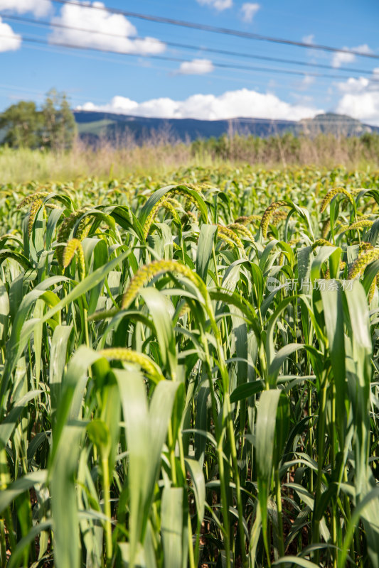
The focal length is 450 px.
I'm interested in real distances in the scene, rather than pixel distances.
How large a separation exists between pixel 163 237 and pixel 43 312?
1.53 ft

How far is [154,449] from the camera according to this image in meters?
0.60

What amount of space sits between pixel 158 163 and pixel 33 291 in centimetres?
1301

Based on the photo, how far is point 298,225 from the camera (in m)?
3.16

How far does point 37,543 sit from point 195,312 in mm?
1228

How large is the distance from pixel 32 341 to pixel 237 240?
0.75 meters

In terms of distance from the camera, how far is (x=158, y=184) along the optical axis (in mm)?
5613

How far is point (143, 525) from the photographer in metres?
0.60

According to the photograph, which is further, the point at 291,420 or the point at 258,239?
the point at 258,239

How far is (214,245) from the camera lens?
1.36 metres

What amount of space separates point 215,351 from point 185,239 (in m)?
0.54

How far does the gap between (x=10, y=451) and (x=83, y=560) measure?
1.06 feet

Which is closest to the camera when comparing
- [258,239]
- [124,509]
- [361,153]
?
[124,509]

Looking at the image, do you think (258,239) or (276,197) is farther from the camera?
(276,197)

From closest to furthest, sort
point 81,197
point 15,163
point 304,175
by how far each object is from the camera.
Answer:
point 81,197 < point 304,175 < point 15,163

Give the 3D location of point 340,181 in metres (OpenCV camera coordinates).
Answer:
(2.28, -1.56, 6.79)

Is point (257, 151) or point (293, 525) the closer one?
point (293, 525)

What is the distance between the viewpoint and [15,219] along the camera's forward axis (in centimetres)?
431

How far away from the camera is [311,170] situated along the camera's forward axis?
9312 millimetres

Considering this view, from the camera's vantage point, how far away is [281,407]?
93cm

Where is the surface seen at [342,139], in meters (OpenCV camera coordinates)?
(5.06, -4.79, 14.84)

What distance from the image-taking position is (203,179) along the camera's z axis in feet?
15.1

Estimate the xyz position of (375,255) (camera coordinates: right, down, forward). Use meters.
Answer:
(0.36, -0.06, 0.88)
